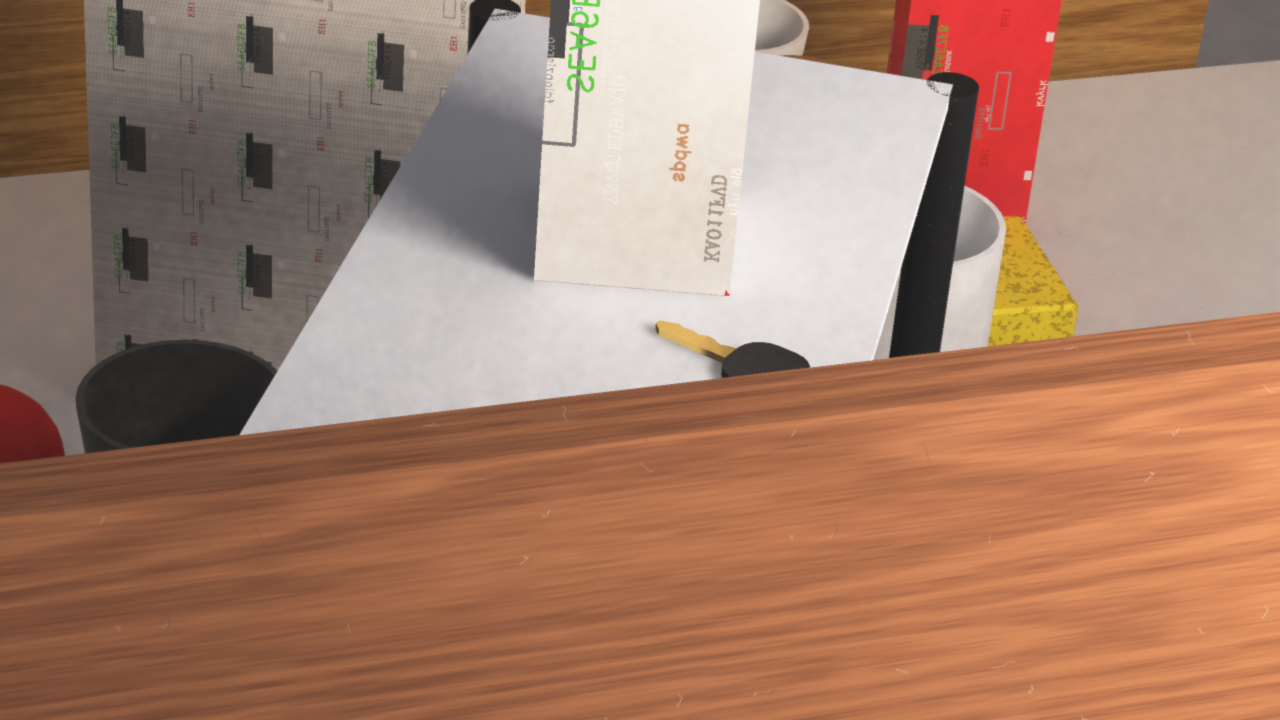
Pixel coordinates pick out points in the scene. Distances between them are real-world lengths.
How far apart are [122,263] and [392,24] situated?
7.42 inches

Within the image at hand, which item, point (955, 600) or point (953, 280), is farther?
point (953, 280)

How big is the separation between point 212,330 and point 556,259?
1.522ft

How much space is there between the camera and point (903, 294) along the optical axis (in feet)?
3.932

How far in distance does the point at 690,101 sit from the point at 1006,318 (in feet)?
1.958

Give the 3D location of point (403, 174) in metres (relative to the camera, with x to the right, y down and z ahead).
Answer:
(-0.082, -0.065, 1.069)

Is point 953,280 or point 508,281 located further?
point 953,280

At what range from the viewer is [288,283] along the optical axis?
142.0 centimetres

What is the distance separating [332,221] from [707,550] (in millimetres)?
703

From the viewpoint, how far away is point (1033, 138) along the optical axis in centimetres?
163.0

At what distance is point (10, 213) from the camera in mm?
1621

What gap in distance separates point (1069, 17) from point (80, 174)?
2.174 feet

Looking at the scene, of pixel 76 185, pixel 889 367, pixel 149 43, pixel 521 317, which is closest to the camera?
pixel 889 367

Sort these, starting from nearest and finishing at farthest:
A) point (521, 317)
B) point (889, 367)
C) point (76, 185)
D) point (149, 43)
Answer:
1. point (889, 367)
2. point (521, 317)
3. point (149, 43)
4. point (76, 185)

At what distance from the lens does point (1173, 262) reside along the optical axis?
1.664 metres

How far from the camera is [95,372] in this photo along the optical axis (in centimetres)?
131.1

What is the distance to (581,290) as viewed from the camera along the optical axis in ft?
3.325

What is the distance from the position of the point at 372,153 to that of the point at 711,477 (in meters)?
0.691

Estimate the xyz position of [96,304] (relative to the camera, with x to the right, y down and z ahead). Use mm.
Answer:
(-255, -26, 1442)

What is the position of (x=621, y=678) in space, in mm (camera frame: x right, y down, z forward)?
(-4, 76, 735)

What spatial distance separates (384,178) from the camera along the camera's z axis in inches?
54.43

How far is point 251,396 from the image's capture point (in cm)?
133.6

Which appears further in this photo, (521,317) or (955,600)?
(521,317)
